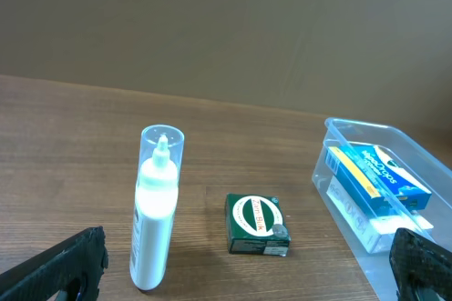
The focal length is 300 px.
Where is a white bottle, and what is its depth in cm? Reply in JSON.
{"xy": [157, 181], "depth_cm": 20.3}
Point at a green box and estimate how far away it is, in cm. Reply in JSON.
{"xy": [259, 236], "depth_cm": 29.9}
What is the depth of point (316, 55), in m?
0.611
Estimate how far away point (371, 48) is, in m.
0.629
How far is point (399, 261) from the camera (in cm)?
9.0
